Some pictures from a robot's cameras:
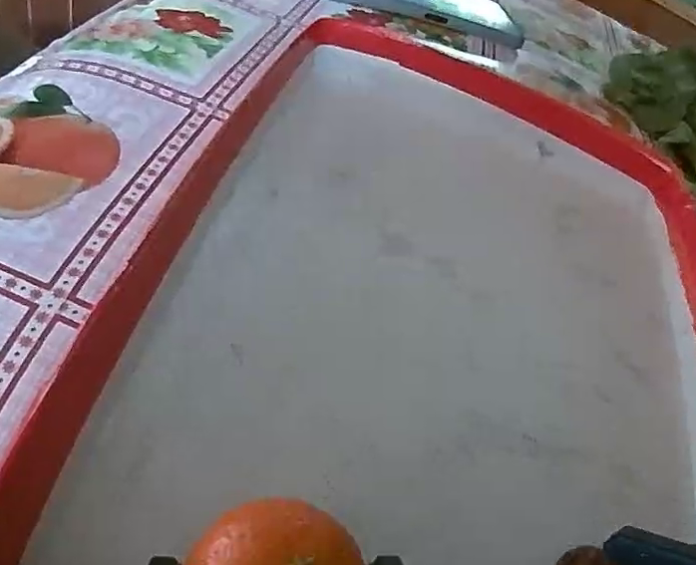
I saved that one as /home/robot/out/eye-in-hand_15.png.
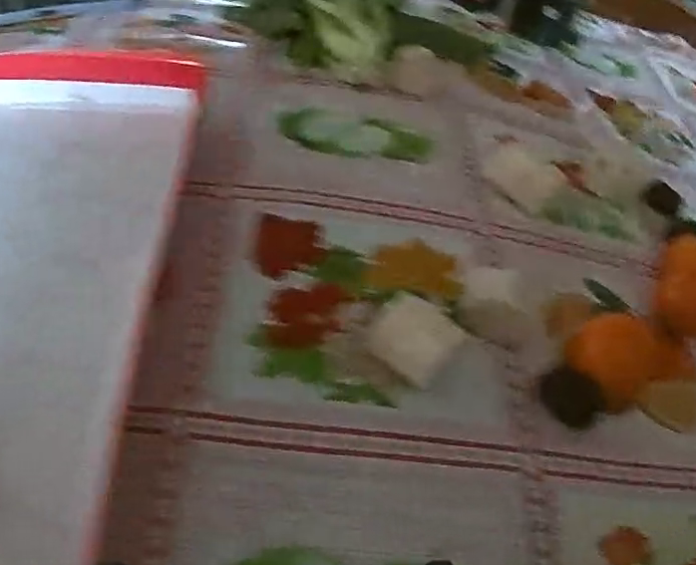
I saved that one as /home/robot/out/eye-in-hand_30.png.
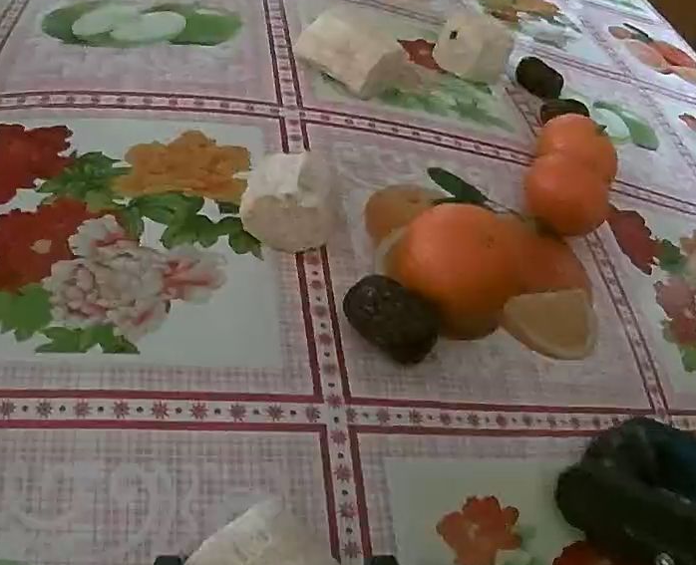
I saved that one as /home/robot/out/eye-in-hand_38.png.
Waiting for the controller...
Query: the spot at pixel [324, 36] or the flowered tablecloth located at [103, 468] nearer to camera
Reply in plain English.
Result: Depth-wise, of the spot at pixel [324, 36] and the flowered tablecloth located at [103, 468], the nearer is the flowered tablecloth located at [103, 468].
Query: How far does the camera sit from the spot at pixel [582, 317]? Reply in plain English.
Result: The spot at pixel [582, 317] is at a depth of 20.7 cm.
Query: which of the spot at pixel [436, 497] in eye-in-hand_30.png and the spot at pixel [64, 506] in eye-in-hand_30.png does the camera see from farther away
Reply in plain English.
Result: In terms of distance to the camera, between the spot at pixel [436, 497] in eye-in-hand_30.png and the spot at pixel [64, 506] in eye-in-hand_30.png the larger belongs to the spot at pixel [436, 497] in eye-in-hand_30.png.
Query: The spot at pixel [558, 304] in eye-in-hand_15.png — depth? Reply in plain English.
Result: Measured from the camera, the spot at pixel [558, 304] in eye-in-hand_15.png is 22.7 cm away.
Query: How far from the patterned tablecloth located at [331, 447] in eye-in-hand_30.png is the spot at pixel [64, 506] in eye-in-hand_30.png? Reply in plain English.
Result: The straight-line distance between the spot at pixel [64, 506] in eye-in-hand_30.png and the patterned tablecloth located at [331, 447] in eye-in-hand_30.png is 8.6 cm.
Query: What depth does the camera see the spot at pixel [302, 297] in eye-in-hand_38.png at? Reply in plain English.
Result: The camera sees the spot at pixel [302, 297] in eye-in-hand_38.png at a depth of 17.2 cm.
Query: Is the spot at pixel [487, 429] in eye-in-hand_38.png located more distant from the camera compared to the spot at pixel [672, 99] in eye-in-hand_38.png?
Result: No
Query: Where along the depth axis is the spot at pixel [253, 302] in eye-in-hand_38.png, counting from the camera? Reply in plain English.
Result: The z-distance from the camera to the spot at pixel [253, 302] in eye-in-hand_38.png is 16.6 cm.
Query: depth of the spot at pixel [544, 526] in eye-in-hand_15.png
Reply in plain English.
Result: The spot at pixel [544, 526] in eye-in-hand_15.png is at a depth of 15.9 cm.
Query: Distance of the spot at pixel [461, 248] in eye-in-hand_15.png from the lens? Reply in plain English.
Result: The camera is separated from the spot at pixel [461, 248] in eye-in-hand_15.png by 23.2 cm.
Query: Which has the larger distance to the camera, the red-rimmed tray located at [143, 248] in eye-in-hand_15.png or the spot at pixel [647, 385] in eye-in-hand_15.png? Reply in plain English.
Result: From the camera's viewpoint, the farther of the red-rimmed tray located at [143, 248] in eye-in-hand_15.png and the spot at pixel [647, 385] in eye-in-hand_15.png is the spot at pixel [647, 385] in eye-in-hand_15.png.
